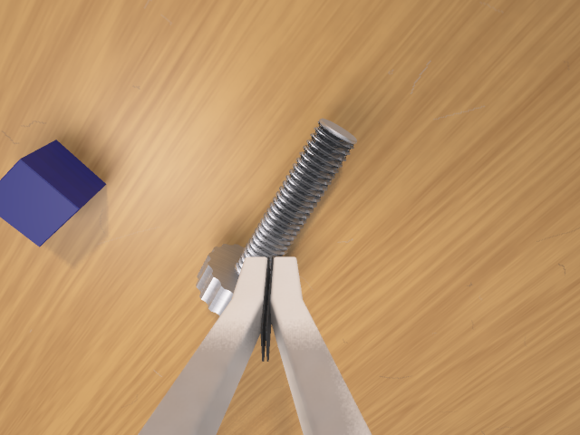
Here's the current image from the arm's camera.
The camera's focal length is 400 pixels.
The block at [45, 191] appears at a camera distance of 18 cm.
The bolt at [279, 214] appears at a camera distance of 19 cm.
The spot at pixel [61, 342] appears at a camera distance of 26 cm.
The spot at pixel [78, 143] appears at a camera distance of 20 cm.
